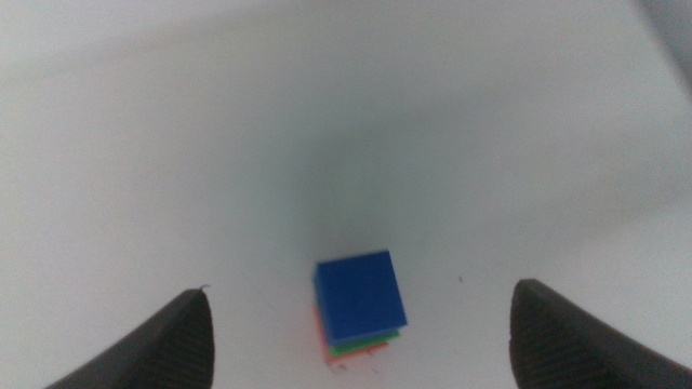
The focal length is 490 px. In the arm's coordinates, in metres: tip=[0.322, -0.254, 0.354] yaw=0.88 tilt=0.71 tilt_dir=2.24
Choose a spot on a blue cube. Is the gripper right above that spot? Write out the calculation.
Blue cube: pixel (359, 298)
Going straight down, the gripper lands at: (290, 353)
Error right in the picture ≈ 0.035 m
Error up in the picture ≈ 0.028 m
Picture right, in the arm's axes = (cos(yaw), sin(yaw)) = (cos(0.88), sin(0.88)) = (0.637, 0.771)
Picture up, in the arm's axes = (-sin(yaw), cos(yaw)) = (-0.771, 0.637)
Move = error right · picture right + error up · picture up = 0.035 · (0.637, 0.771) + 0.028 · (-0.771, 0.637) = (0.001, 0.045) m
Goal = tip + move = (0.322, -0.254) + (0.001, 0.045) = (0.323, -0.209) m
Distance to move = √(0.001² + 0.045²) = 0.045 m
Lined up (within 0.02 m)? 0.045 ≥ 0.02, so no
